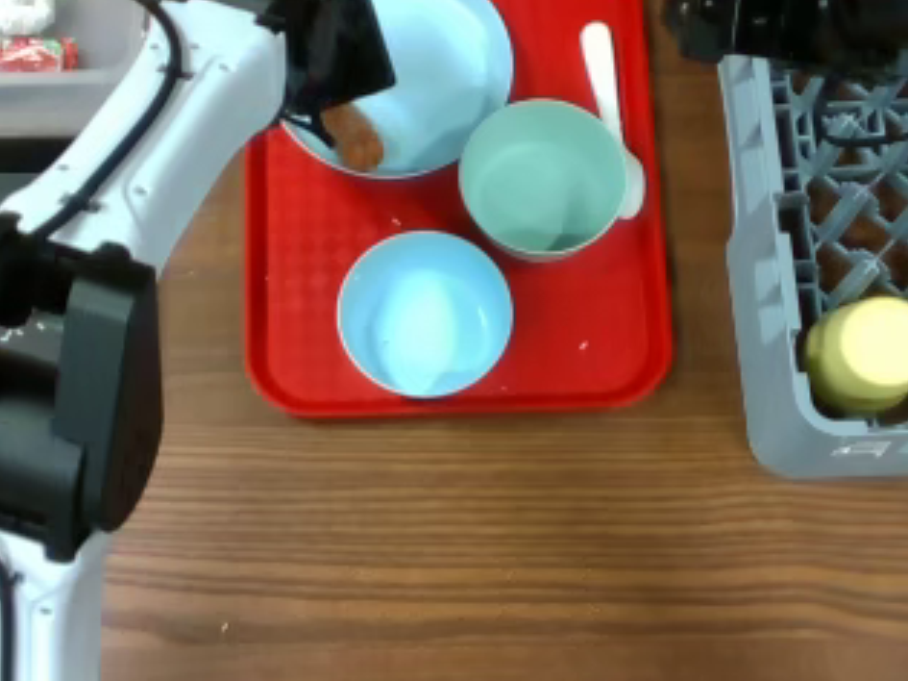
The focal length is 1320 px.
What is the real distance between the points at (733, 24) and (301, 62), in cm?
21.6
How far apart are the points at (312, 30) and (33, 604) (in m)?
0.305
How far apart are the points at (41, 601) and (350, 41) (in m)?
0.412
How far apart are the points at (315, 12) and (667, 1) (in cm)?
18.9
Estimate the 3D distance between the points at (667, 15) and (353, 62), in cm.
21.9
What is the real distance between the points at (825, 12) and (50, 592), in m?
0.429
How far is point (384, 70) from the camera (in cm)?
83.1
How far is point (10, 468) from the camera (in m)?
0.530
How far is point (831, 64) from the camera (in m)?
0.632
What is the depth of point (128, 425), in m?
0.529
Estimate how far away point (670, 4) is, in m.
0.696
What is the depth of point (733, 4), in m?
0.614
